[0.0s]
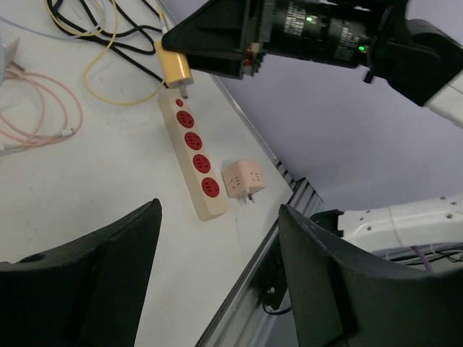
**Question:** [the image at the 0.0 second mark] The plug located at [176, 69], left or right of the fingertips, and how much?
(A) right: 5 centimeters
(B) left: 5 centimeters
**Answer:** B

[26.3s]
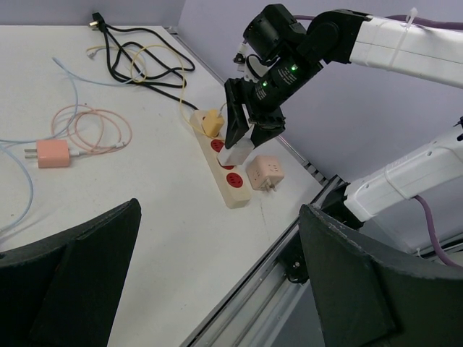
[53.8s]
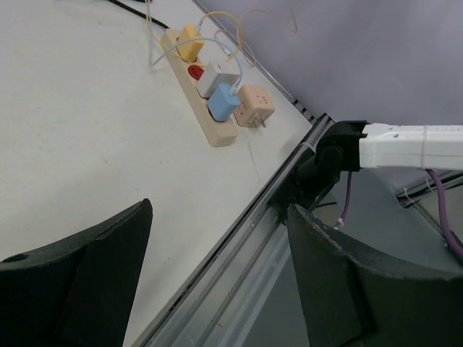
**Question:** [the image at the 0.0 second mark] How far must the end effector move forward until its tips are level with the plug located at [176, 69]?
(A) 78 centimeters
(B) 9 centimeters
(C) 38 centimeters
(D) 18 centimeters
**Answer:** D

